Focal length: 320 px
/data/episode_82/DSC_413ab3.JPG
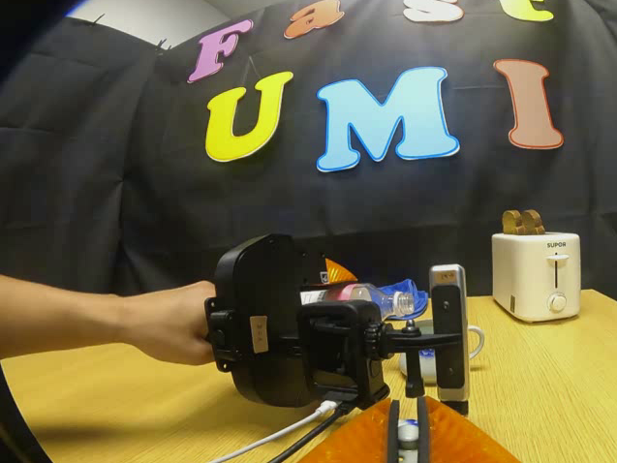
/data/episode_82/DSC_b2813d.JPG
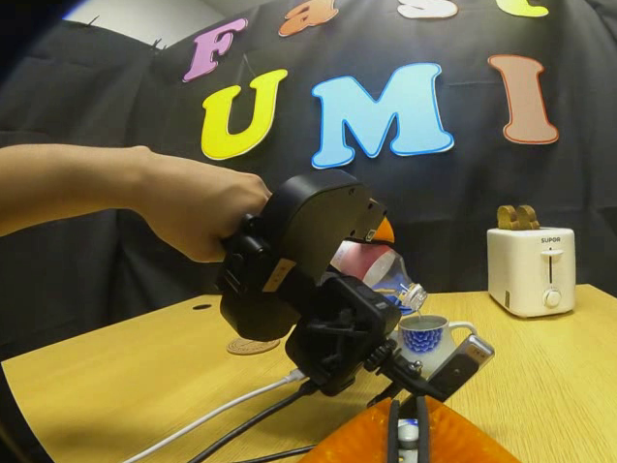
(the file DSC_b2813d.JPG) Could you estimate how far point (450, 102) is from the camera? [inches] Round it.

25 in

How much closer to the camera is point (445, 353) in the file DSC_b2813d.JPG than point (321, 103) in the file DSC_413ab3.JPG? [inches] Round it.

19 in

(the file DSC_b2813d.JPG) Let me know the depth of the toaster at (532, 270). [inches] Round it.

15 in

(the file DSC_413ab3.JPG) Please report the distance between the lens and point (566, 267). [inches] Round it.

14 in

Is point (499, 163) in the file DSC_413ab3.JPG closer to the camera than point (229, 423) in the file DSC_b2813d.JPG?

no

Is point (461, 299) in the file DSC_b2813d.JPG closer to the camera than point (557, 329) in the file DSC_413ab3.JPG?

no

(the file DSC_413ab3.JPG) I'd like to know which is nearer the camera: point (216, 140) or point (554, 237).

point (554, 237)

